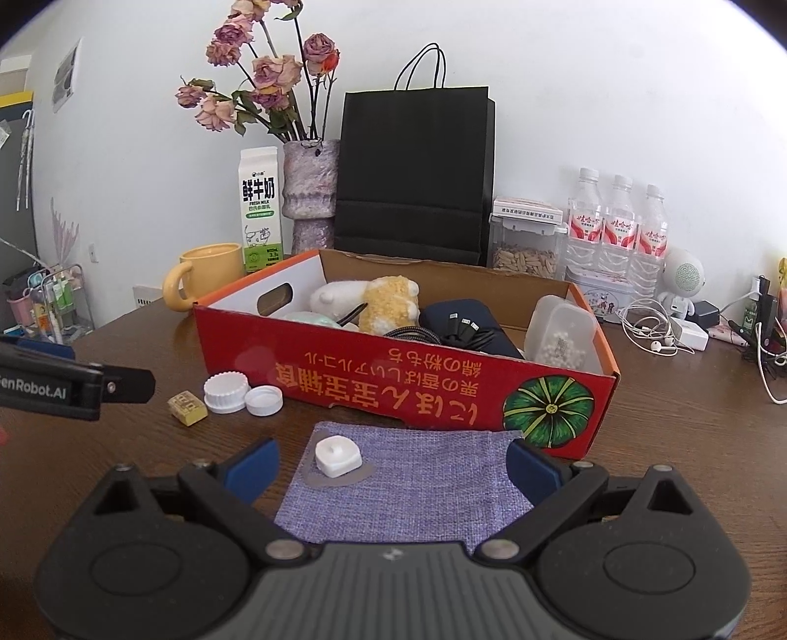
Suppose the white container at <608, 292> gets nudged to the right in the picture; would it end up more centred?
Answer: no
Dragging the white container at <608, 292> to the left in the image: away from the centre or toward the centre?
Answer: toward the centre
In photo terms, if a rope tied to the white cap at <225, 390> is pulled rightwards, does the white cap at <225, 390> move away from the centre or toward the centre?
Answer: toward the centre
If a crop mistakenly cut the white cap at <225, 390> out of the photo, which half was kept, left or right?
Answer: right
